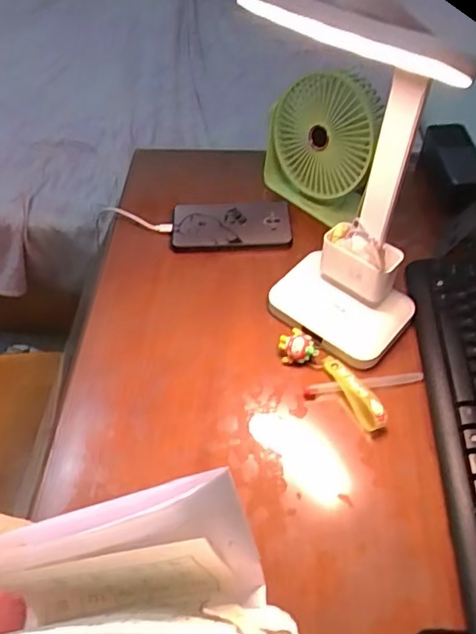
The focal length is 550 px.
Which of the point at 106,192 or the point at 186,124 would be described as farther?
the point at 186,124

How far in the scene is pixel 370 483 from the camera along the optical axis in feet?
1.654

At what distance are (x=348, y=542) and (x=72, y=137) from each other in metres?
1.194

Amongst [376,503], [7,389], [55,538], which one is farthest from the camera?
[7,389]

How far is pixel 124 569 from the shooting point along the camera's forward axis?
29.7 cm

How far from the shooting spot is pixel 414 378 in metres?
0.559

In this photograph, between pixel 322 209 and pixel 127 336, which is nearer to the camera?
pixel 127 336

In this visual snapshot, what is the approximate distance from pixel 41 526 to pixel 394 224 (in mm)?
555

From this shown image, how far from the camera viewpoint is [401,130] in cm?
48.3

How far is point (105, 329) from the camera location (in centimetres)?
61.7

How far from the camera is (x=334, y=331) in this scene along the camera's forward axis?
590 mm

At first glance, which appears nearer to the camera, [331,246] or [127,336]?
[331,246]

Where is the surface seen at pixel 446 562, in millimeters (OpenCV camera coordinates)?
(173, 203, 453)

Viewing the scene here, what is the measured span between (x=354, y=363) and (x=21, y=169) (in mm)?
1100

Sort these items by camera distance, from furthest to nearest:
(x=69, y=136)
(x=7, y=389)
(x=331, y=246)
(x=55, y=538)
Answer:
(x=69, y=136)
(x=7, y=389)
(x=331, y=246)
(x=55, y=538)

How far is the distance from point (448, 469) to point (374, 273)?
0.195 m

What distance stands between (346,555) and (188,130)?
1.175m

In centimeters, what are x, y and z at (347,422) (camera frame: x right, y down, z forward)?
(10.9, 10.4, 54.0)

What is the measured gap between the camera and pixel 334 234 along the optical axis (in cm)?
56.7

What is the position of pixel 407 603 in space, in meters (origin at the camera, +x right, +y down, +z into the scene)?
(0.135, 0.228, 0.436)

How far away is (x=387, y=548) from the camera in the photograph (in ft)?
1.522

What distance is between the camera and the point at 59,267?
4.188ft

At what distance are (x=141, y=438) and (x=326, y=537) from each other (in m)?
0.188
